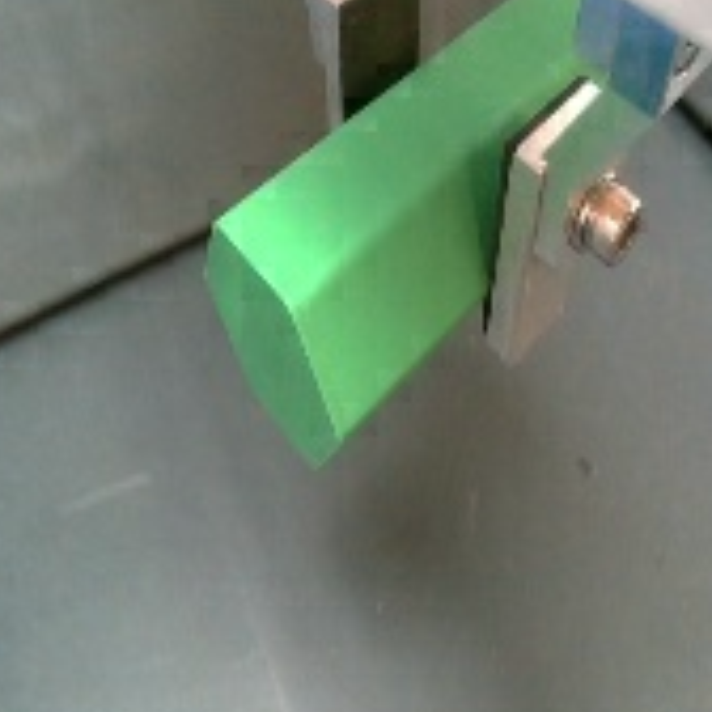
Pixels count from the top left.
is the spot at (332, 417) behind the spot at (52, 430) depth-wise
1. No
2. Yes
1. No
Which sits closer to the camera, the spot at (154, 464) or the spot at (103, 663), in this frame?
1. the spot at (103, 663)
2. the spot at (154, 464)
1. the spot at (103, 663)
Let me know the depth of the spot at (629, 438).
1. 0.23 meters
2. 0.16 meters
1. 0.23 meters
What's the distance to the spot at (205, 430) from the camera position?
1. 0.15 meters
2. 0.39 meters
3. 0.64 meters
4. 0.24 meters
4. 0.24 meters
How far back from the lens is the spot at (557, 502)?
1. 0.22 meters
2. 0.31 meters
1. 0.22 meters
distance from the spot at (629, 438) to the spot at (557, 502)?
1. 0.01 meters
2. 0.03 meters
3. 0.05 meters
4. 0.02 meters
2. 0.03 meters
